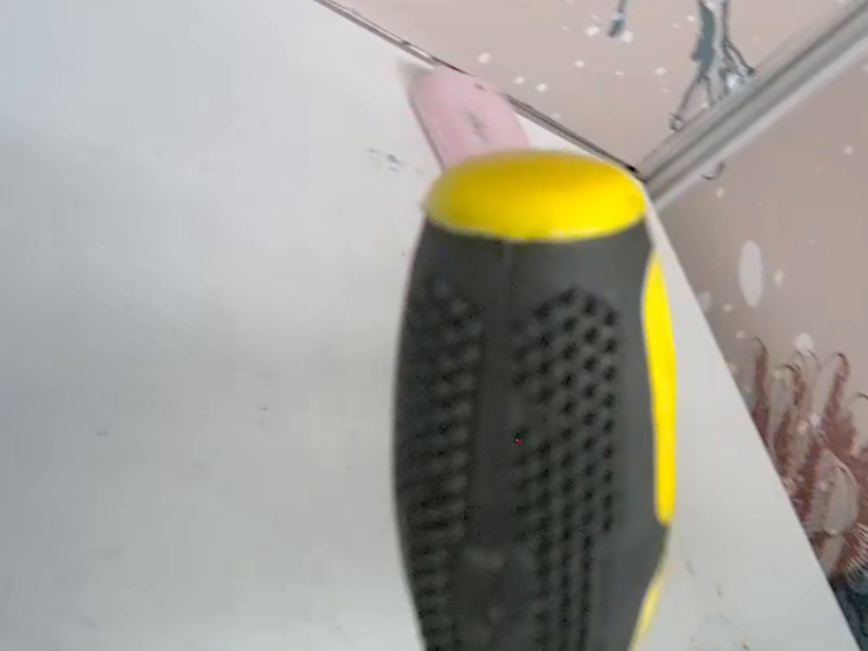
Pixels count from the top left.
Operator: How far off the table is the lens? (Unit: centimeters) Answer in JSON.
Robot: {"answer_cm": 24.5}
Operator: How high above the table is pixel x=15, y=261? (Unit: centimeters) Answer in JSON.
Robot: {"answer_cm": 0.0}
